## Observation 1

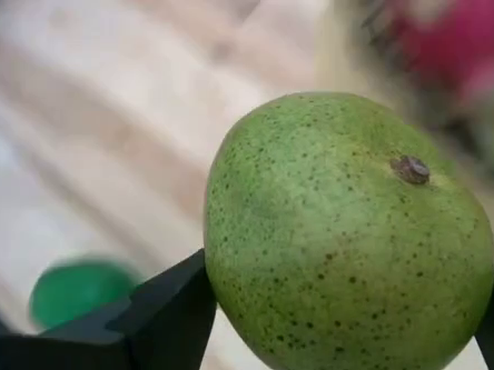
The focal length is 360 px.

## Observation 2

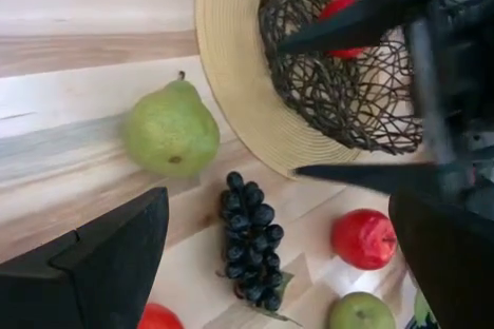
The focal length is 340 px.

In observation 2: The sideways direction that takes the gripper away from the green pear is left.
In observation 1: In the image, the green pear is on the right.
